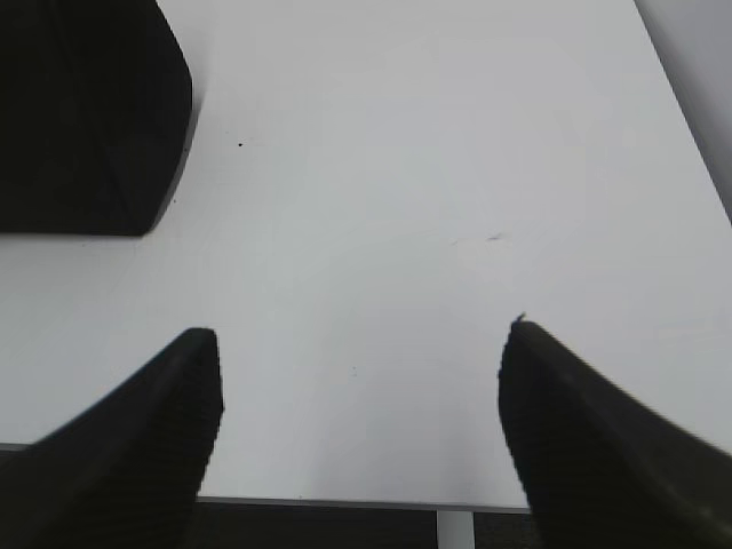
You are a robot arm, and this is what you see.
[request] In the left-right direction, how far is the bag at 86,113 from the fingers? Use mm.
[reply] left 157
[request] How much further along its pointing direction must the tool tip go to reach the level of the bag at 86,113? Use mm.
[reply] 239
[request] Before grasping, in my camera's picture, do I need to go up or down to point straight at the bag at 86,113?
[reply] up
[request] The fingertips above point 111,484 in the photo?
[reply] yes
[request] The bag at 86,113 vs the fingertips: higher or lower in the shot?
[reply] higher
